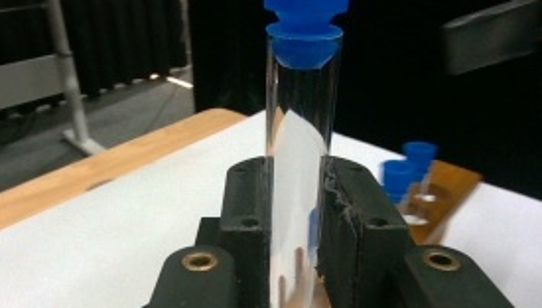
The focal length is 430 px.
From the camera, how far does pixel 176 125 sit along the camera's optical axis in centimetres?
60.3

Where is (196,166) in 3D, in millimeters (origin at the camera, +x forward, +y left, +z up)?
(467, 82, -14)

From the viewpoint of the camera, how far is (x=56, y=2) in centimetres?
150.3

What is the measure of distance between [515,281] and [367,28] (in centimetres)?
77.4

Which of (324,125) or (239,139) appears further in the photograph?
(239,139)

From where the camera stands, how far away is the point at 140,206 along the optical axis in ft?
1.307

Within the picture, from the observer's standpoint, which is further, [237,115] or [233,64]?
[233,64]

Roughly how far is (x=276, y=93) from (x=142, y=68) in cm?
250.5

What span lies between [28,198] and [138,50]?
207.8 cm

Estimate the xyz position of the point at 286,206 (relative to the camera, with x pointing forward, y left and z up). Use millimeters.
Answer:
(80, -3, -10)

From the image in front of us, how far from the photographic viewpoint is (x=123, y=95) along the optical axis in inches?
89.94

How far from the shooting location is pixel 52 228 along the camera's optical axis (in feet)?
1.193

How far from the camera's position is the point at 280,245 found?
8.3 cm

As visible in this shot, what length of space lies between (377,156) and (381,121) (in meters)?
0.569

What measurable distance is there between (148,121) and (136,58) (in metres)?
0.549

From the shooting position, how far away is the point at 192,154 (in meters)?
0.490

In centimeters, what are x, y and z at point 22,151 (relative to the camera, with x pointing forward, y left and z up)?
(173.3, 103.5, 1.3)

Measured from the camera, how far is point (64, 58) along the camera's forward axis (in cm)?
157.6

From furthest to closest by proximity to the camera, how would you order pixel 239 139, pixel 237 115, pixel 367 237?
pixel 237 115
pixel 239 139
pixel 367 237

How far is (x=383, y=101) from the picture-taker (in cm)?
102.8

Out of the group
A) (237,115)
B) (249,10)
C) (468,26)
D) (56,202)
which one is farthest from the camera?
(249,10)

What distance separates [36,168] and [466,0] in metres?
1.531

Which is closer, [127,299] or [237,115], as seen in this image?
[127,299]
